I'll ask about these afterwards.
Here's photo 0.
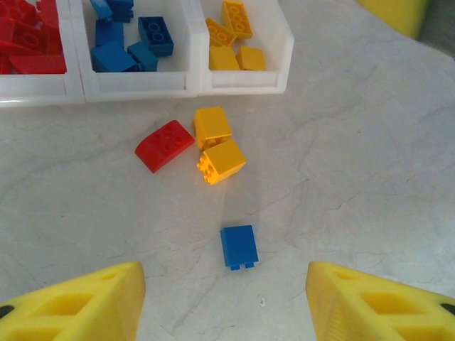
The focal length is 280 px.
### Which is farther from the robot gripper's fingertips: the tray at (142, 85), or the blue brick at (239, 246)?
The tray.

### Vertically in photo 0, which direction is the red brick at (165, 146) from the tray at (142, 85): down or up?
Down.

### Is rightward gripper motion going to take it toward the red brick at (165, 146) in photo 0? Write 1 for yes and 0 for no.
0

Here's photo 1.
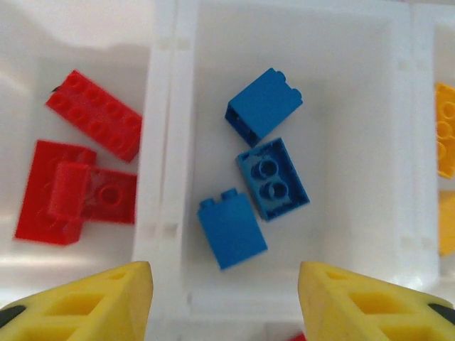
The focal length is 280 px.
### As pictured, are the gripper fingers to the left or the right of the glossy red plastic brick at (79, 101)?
Right.

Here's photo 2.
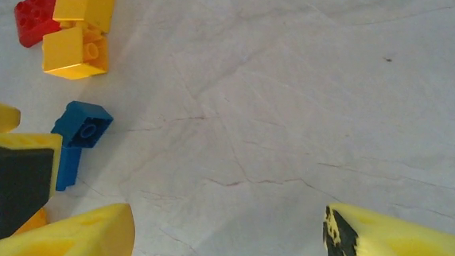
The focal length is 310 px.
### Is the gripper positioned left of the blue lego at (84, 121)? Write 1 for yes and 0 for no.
0

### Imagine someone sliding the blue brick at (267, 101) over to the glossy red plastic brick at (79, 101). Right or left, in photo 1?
Left.

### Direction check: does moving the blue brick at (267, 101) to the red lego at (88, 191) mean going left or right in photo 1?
Left.

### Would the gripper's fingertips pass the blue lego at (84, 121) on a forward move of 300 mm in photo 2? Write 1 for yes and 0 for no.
1

